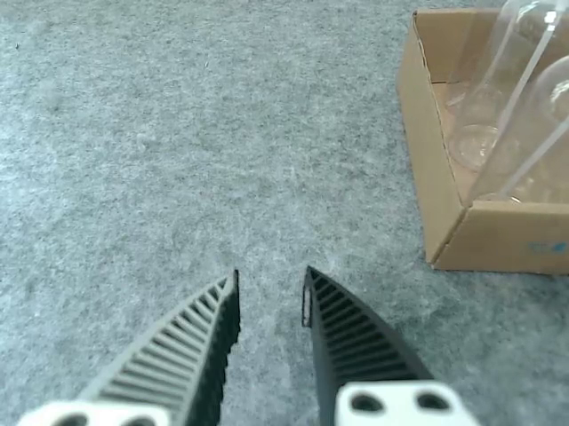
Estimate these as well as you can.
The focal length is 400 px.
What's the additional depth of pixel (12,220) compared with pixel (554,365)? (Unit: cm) 4.9 cm
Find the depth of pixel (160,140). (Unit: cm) 25.2 cm
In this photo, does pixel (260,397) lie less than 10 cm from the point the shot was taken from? no
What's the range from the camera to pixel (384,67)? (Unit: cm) 29.1 cm
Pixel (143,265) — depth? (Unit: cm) 21.0 cm
